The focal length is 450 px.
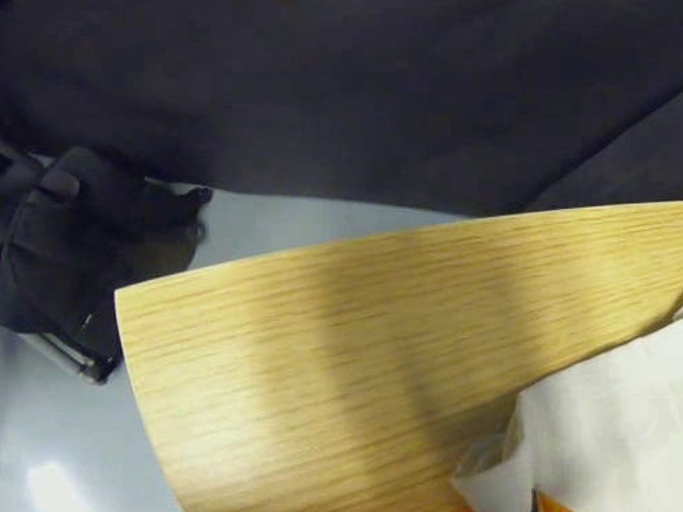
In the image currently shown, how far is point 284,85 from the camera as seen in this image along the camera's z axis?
552 mm

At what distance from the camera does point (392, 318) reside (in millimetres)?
142

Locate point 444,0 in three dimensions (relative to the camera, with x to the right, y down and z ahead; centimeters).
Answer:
(7.2, -31.6, 39.3)

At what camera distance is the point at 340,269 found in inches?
5.71

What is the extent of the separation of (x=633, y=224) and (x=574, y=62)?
1.307ft

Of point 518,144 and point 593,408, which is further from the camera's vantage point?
point 518,144

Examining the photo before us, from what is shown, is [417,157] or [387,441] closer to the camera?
[387,441]

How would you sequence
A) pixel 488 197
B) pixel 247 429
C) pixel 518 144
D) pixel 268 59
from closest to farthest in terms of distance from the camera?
pixel 247 429 < pixel 268 59 < pixel 518 144 < pixel 488 197

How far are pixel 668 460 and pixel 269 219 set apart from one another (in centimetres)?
81.3

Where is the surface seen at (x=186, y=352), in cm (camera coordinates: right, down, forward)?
(-5.1, 3.1, 13.0)

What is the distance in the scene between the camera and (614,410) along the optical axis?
134mm

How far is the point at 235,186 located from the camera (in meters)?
0.841

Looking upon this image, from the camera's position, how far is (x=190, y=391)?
12.6 cm

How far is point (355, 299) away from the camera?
0.466 ft

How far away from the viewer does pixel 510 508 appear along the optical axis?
0.332 feet

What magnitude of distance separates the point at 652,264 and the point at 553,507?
137 mm

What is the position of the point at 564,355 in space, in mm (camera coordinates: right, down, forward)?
(83, 42, 144)

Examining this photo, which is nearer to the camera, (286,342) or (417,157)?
(286,342)

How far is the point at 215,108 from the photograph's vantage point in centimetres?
59.8

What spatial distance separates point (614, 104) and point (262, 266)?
0.576 meters

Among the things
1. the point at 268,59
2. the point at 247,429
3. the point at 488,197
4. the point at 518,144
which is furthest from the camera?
the point at 488,197

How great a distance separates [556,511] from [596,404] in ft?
0.181

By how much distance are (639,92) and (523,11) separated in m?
0.219
